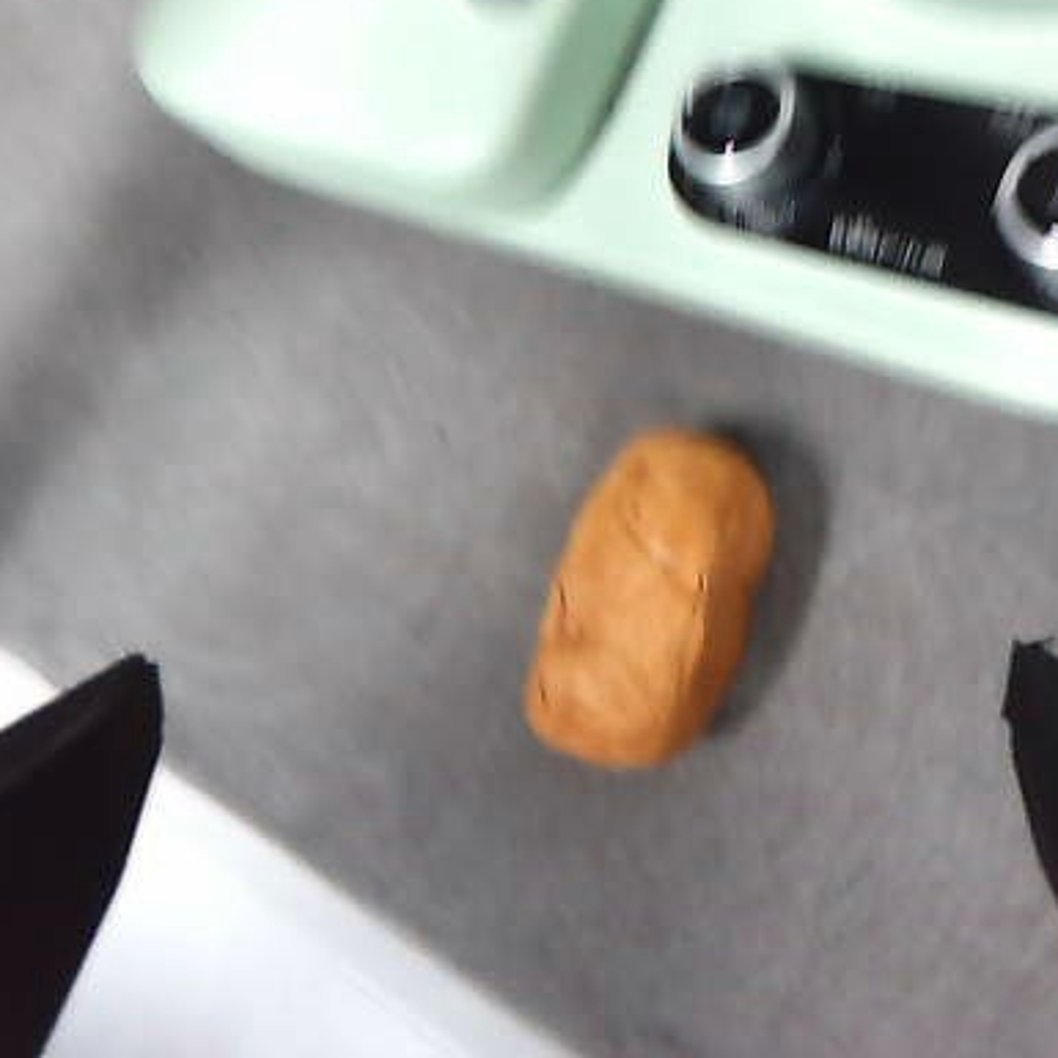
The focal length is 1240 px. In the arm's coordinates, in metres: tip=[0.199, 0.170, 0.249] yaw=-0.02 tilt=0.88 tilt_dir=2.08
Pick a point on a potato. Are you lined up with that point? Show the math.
Potato: at (649, 594)
Spot straight below the gripper: (1051, 801)
Gap right in the picture ~ -0.082 m
Gap up in the picture ~ 0.048 m
Picture right, in the arm's axes = (cos(yaw), sin(yaw)) = (cos(-0.02), sin(-0.02)) = (1.000, -0.020)
Picture up, in the arm's axes = (-sin(yaw), cos(yaw)) = (0.020, 1.000)
Move = gap right * picture right + gap up * picture up = -0.082 * (1.000, -0.020) + 0.048 * (0.020, 1.000) = (-0.081, 0.050) m
Target = tip + move = (0.199, 0.170) + (-0.081, 0.050) = (0.118, 0.220) m
Distance to move = sqrt((-0.081)**2 + 0.050**2) = 0.095 m
Lined up (within 0.02 m)? 0.095 >= 0.02, so no
